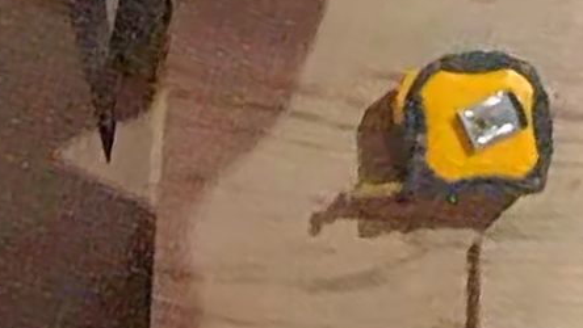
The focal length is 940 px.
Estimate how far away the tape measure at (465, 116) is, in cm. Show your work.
Endpoints: (353, 190), (542, 188)
Real size: about 10.2 cm
Size in the image = sqrt((542 - 353)^2 + (190 - 188)^2) = 189 px
Depth = focal length * real size / size in the image = 940 * 10.2 / 189 = 50.7 cm
